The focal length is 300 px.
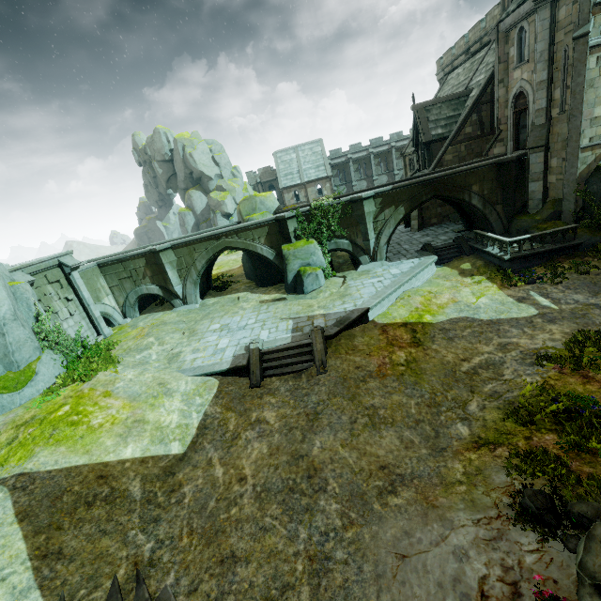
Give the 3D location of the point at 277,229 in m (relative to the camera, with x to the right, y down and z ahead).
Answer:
(-1.59, -4.90, 20.77)

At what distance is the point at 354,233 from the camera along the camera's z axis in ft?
68.0

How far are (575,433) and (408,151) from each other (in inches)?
1440

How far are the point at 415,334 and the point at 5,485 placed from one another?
15.3m

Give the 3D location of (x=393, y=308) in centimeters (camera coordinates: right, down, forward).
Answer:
(515, 44, 1656)

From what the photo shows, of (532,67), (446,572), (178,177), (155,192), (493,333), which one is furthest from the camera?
(155,192)

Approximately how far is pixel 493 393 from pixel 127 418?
13.2 m

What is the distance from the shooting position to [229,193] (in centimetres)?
4881

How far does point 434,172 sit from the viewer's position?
22.2 m

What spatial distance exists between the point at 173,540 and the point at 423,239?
24140 mm

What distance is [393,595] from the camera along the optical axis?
233 inches

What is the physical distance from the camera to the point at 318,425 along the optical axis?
33.4ft

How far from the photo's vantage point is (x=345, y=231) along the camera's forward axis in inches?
814

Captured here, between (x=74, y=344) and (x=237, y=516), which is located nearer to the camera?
(x=237, y=516)

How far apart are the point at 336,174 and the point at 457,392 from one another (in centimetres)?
4970

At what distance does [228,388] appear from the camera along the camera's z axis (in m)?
12.9

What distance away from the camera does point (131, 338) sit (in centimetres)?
1958

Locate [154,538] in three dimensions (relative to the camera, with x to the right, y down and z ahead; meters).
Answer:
(-3.80, 6.20, 7.83)

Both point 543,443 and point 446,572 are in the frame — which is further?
point 543,443

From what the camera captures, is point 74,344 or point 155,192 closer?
point 74,344

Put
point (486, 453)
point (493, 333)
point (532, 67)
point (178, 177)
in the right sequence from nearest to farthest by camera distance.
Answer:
point (486, 453) < point (493, 333) < point (532, 67) < point (178, 177)

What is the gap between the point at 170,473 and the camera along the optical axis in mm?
9648

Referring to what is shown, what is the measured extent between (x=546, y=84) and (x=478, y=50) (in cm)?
1597
